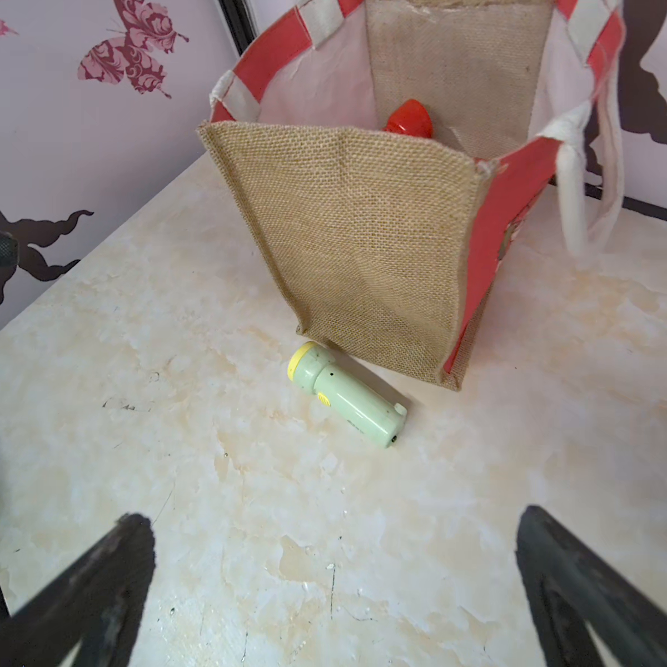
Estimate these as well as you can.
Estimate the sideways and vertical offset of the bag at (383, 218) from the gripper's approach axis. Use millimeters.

right 29 millimeters, up 35 millimeters

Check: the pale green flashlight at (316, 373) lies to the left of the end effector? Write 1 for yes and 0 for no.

1

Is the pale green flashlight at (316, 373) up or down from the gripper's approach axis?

down

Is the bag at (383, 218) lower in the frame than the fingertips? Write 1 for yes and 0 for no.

0

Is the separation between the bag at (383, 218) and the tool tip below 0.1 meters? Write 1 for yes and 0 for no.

0

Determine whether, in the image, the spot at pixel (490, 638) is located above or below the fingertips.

below

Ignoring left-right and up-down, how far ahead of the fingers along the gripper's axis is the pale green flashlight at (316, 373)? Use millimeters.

241 millimeters

